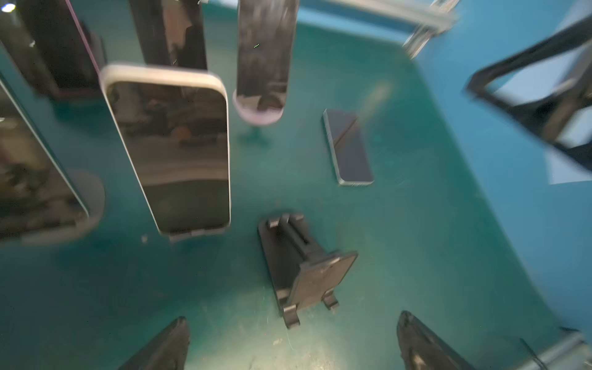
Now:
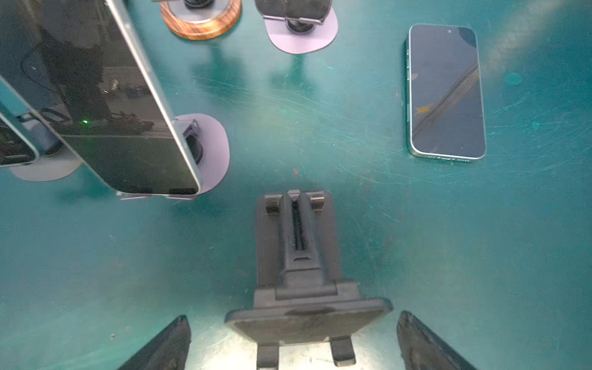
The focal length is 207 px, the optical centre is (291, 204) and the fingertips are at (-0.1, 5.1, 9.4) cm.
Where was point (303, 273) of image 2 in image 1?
[315, 252]
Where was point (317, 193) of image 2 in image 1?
[299, 213]
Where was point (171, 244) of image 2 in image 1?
[201, 269]
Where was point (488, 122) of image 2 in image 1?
[371, 162]
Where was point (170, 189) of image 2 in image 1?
[206, 223]
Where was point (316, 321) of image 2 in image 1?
[330, 269]
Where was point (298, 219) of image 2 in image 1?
[295, 230]
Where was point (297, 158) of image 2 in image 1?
[276, 193]
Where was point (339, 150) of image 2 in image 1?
[300, 186]
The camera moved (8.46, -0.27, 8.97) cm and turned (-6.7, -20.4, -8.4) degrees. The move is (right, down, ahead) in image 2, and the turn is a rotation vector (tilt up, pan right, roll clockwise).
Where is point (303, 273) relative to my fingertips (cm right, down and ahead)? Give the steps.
Match in image 1: (315, 252)
Lens distortion: small
Corrected for the turn = (315, 252) rotated by (6.7, 20.4, 8.4) degrees = (388, 240)
Parallax in x = 388 - 303 = 85 px
Pixels from centre = 388 - 291 = 97 px
Depth = (focal length · move right - pixels from centre · move ahead) / parallax = (207 · 8.46 - 97 · 8.97) / 85 = (1751.22 - 870.09) / 85 = 881.13 / 85 = 10.4 cm
Right of the camera ≈ 0.6 cm
Down from the camera ≈ 3.2 cm
From the fingertips = (right, down, depth) - fingertips = (0.6, 3.2, 10.4) - (-0.1, 5.1, 9.4) = (0.7, -1.9, 1.0) cm
Would closing now pinch that exact spot? no
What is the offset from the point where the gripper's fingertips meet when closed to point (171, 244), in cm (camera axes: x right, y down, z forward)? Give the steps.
Match in image 1: (201, 269)
Lens distortion: small
Corrected for the turn = (201, 269) rotated by (6.7, 20.4, 8.4) degrees = (275, 232)
Parallax in x = 275 - 171 = 104 px
Pixels from centre = 275 - 291 = -16 px
Depth = (focal length · move right - pixels from centre · move ahead) / parallax = (207 · 8.46 - (-16) · 8.97) / 104 = (1751.22 - (-143.52)) / 104 = 1894.74 / 104 = 18.2 cm
Right of the camera ≈ -10.5 cm
Down from the camera ≈ 3.2 cm
From the fingertips = (right, down, depth) - fingertips = (-10.5, 3.2, 18.2) - (-0.1, 5.1, 9.4) = (-10.4, -1.9, 8.8) cm
Would closing now pinch that exact spot? no
